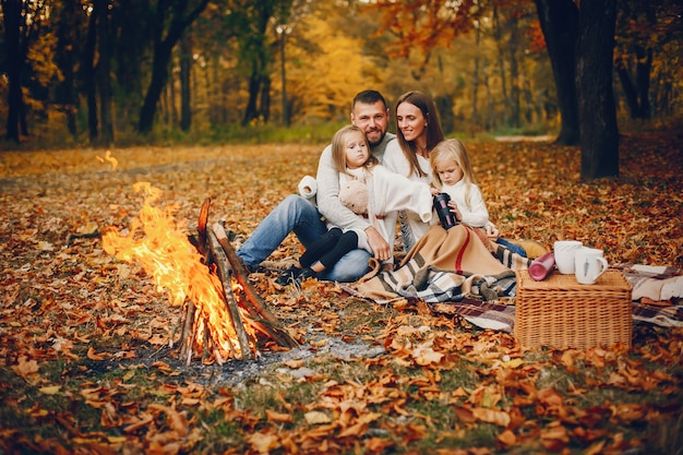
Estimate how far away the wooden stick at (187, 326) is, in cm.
361.9
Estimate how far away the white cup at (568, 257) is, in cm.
356.8
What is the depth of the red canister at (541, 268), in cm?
350.0
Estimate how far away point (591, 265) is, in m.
3.37
